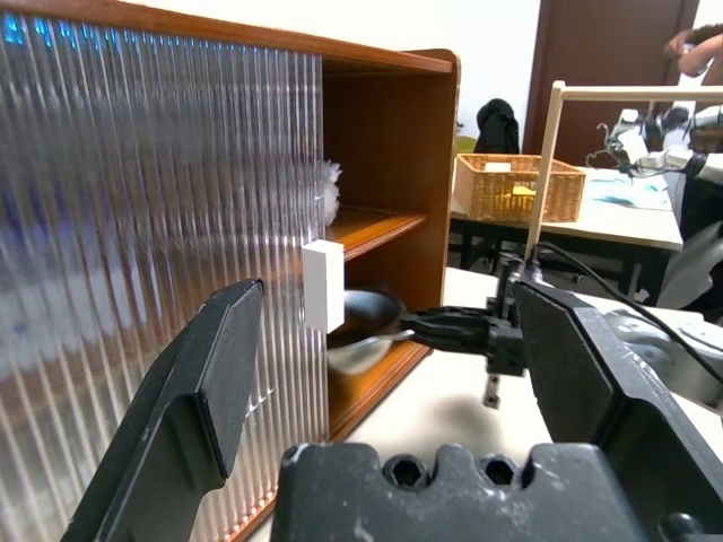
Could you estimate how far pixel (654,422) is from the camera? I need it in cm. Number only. 6.6
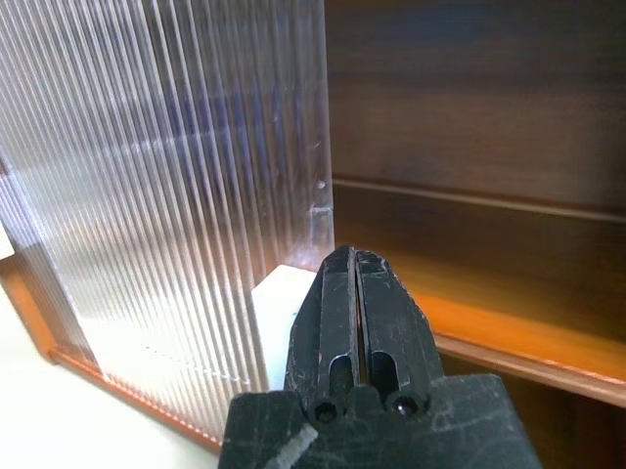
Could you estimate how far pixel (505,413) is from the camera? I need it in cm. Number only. 5.7
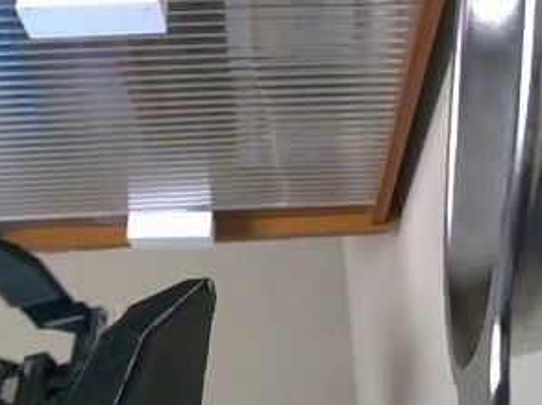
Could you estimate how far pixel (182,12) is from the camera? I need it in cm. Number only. 34.2
